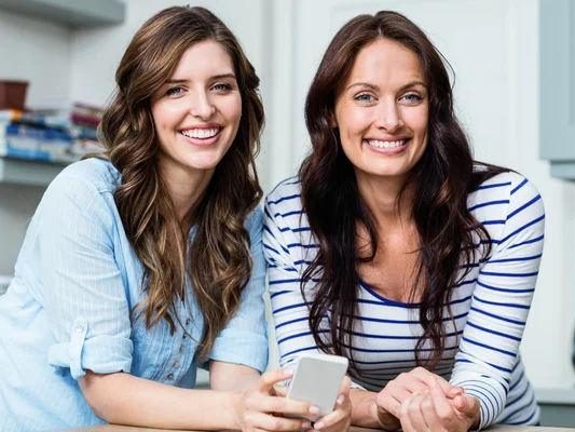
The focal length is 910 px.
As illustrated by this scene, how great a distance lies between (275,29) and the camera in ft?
10.1

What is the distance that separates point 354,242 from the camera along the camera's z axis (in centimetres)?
157

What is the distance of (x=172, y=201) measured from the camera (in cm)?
148

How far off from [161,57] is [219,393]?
0.51 m

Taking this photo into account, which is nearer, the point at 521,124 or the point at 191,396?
the point at 191,396

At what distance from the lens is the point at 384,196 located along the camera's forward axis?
159 centimetres

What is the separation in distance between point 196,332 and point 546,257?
4.95 ft

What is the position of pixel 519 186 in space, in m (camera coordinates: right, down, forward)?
(0.38, -0.05, 1.48)

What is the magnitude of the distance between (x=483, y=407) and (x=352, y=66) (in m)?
0.58

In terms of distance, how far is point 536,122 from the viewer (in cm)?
272

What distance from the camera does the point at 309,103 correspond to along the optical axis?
1.56 m

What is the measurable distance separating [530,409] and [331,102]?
0.68 m

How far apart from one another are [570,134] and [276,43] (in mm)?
1078

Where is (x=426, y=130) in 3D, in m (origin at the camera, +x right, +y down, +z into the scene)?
(0.23, -0.14, 1.51)

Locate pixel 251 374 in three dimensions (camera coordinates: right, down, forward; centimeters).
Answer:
(-6, 26, 149)

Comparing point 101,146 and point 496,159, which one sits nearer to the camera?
point 101,146

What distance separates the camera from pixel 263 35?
2964 millimetres

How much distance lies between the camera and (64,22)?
2.93m

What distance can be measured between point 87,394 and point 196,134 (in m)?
0.43

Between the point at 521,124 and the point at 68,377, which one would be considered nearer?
the point at 68,377

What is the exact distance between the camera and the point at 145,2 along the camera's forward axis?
2920mm

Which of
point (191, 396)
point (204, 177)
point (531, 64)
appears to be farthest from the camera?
point (531, 64)

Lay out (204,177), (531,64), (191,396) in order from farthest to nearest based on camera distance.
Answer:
(531,64), (204,177), (191,396)
